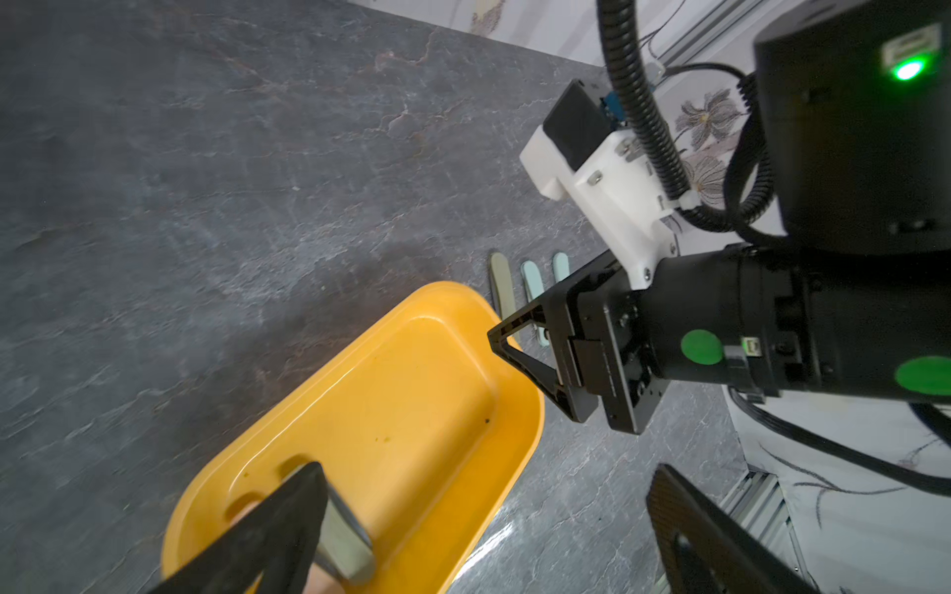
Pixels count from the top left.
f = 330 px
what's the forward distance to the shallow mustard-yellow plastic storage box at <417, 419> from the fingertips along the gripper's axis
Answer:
160 millimetres
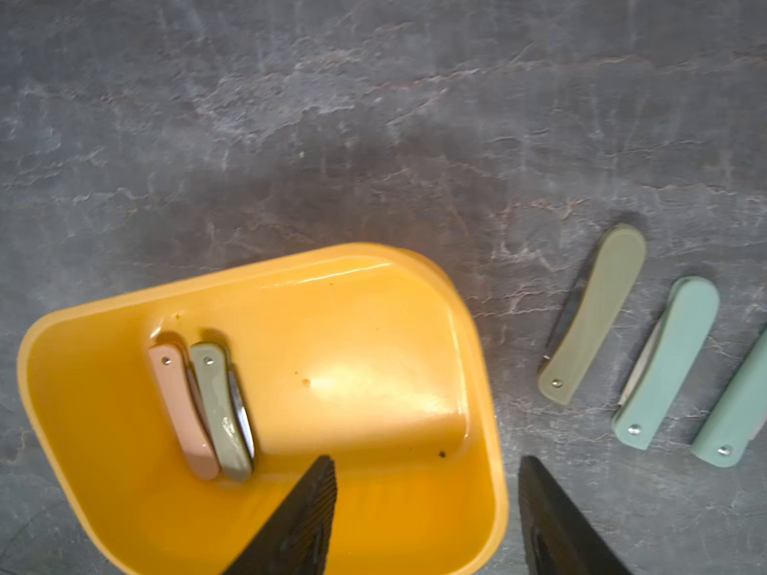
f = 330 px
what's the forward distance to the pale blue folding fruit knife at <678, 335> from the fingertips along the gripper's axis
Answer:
86 millimetres
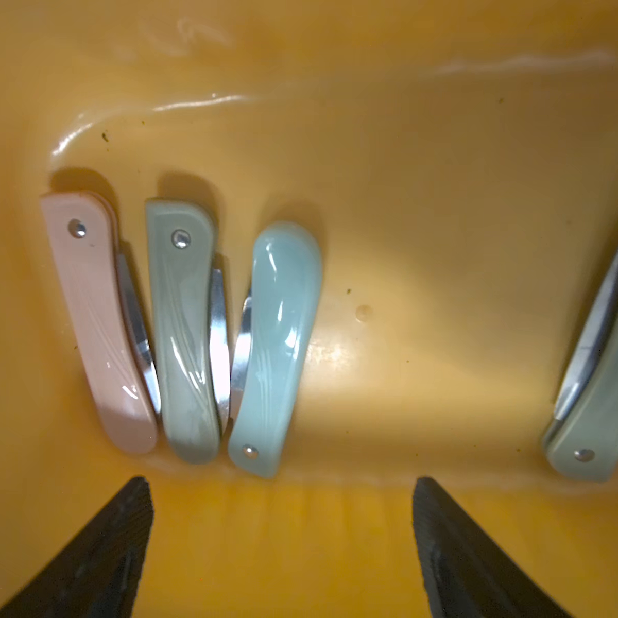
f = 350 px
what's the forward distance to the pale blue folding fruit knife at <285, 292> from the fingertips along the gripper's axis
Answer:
41 millimetres
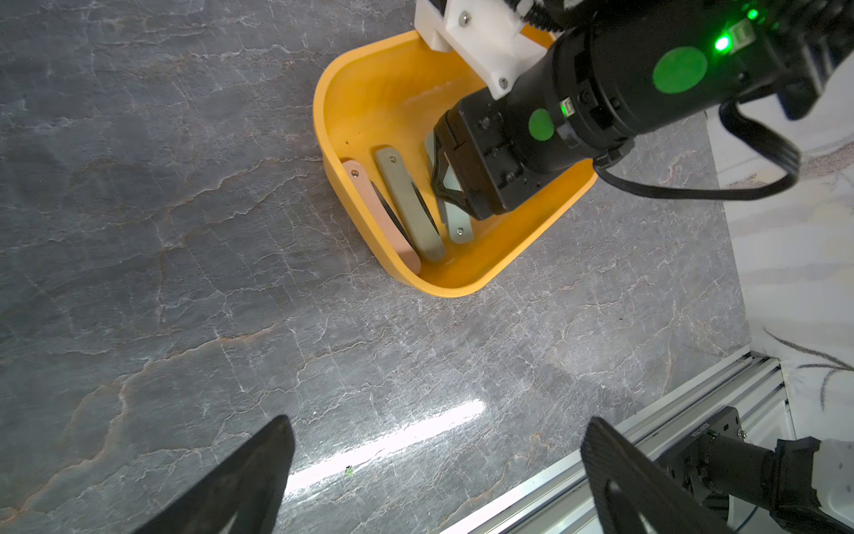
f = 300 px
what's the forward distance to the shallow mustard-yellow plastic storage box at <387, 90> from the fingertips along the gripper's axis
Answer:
209 millimetres
